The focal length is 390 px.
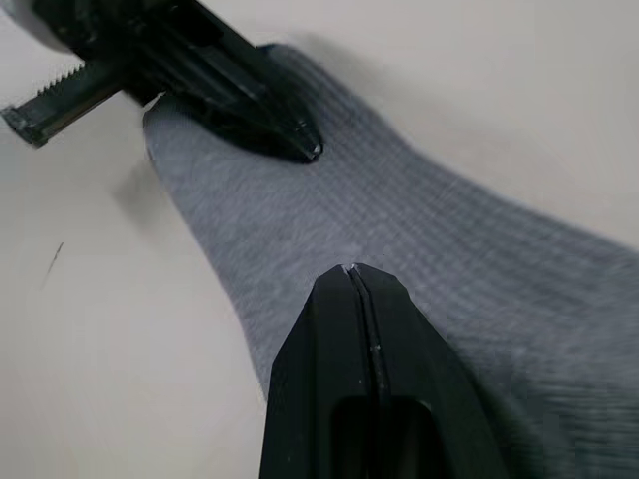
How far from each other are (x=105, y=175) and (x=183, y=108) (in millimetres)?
54

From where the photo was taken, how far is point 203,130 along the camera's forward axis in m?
0.158

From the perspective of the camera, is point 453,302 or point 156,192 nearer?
point 453,302

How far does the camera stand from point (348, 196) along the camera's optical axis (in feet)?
0.438

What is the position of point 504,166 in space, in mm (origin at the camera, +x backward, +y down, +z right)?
(-133, -25, 63)

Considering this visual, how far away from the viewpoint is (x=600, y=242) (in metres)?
0.103

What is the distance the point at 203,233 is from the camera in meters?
0.143

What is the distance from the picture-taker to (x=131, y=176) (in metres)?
0.178

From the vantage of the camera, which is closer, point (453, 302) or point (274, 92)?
point (453, 302)

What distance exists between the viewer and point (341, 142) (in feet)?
0.478

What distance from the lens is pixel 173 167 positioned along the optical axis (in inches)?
6.24

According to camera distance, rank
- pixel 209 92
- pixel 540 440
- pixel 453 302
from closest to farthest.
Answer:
1. pixel 540 440
2. pixel 453 302
3. pixel 209 92

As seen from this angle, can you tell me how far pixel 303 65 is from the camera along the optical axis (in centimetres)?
16.3

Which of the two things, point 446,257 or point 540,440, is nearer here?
point 540,440

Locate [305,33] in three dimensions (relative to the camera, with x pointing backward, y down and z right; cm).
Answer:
(-20.8, -11.0, -0.8)

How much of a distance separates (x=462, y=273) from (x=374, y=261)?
0.081 feet

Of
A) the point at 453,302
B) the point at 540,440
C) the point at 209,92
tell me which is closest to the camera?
the point at 540,440

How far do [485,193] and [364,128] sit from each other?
0.052m

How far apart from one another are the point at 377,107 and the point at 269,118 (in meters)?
0.053

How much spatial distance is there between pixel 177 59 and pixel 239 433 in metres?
0.125

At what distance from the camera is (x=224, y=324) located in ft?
0.401

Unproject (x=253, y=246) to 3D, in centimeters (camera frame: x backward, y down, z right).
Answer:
(-13.2, 0.3, -2.3)
